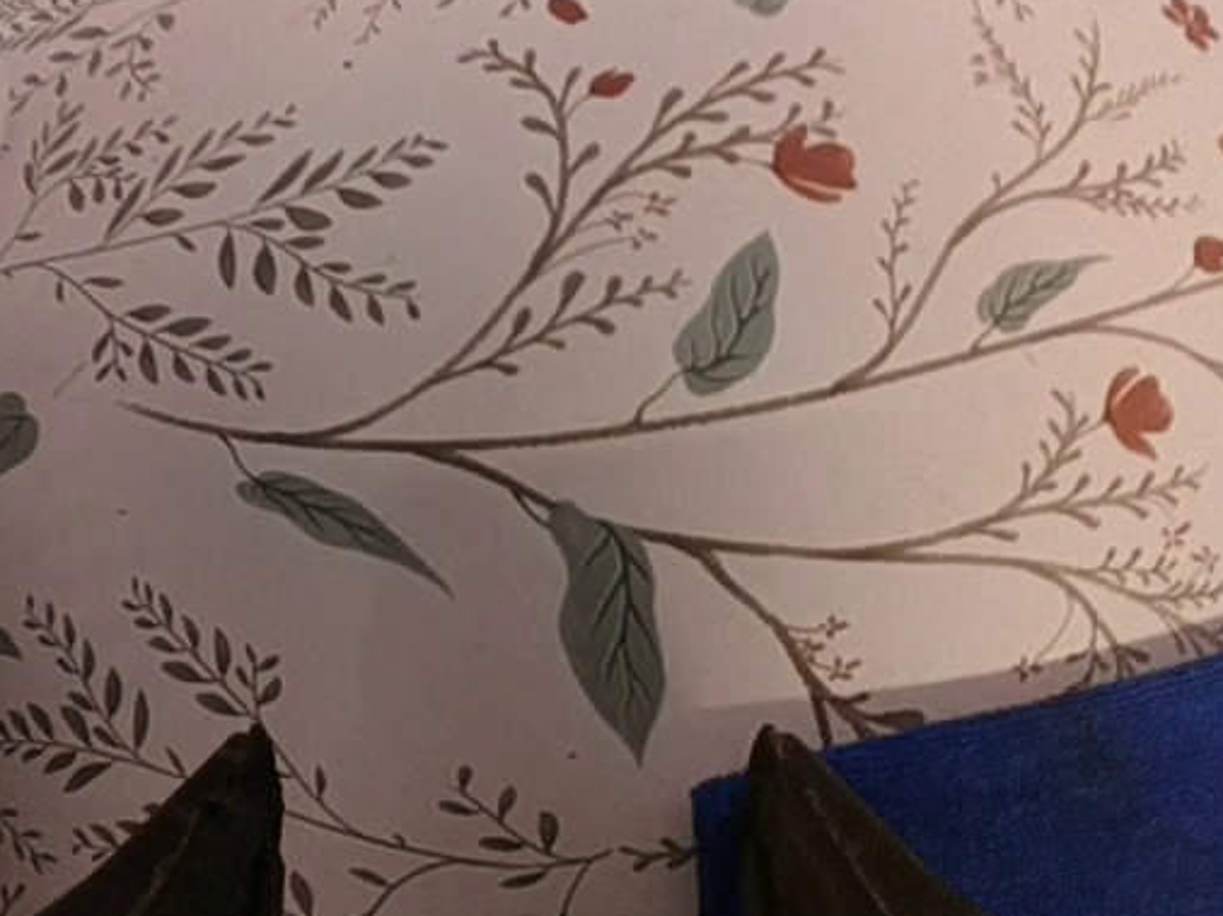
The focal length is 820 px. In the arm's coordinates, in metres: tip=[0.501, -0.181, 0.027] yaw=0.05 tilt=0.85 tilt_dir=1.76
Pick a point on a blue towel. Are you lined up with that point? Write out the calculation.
Blue towel: pixel (1115, 818)
Spot straight below the gripper: (534, 762)
Error right in the image ≈ 0.092 m
Error up in the image ≈ -0.019 m
Image right, in the arm's axes = (cos(yaw), sin(yaw)) = (cos(0.05), sin(0.05)) = (0.999, 0.050)
Image up, in the arm's axes = (-sin(yaw), cos(yaw)) = (-0.050, 0.999)
Move = error right × image right + error up × image up = 0.092 × (0.999, 0.050) + (-0.019) × (-0.050, 0.999) = (0.093, -0.014) m
New position = tip + move = (0.501, -0.181) + (0.093, -0.014) = (0.594, -0.195) m
Length of the move = √(0.093² + (-0.014)²) = 0.094 m
Lined up (within 0.02 m)? 0.094 ≥ 0.02, so no
